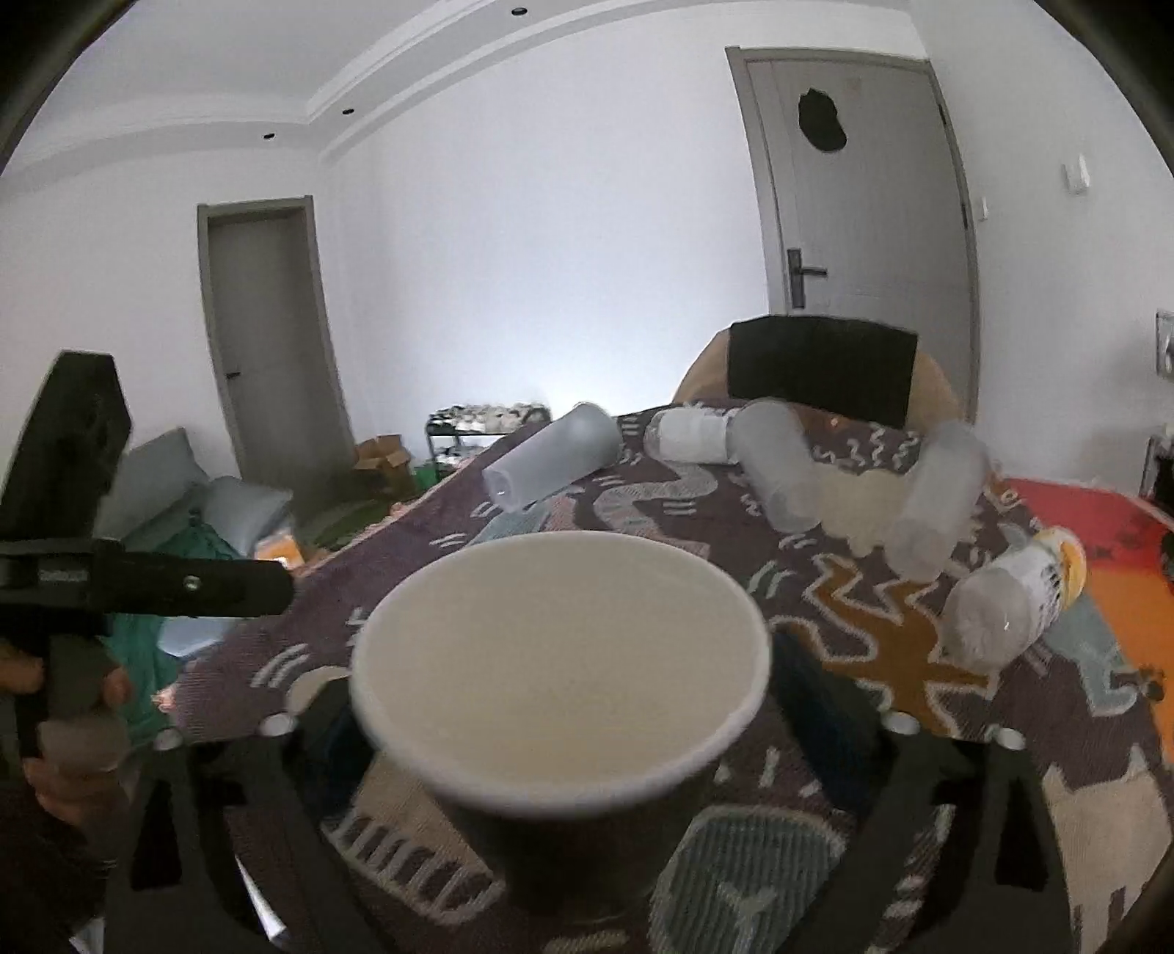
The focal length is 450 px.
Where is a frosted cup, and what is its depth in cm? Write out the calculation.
Pixel: (585, 442)
Endpoints: (486, 488), (616, 424)
Span in pixels = sqrt((616 - 486)^2 + (488 - 424)^2) = 145 px
Physical span: about 16.9 cm
Distance = focal length * physical span / span in pixels = 450 * 16.9 / 145 = 52.4 cm
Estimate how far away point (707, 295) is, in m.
1.607
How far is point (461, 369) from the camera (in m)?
2.228
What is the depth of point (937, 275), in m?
1.157
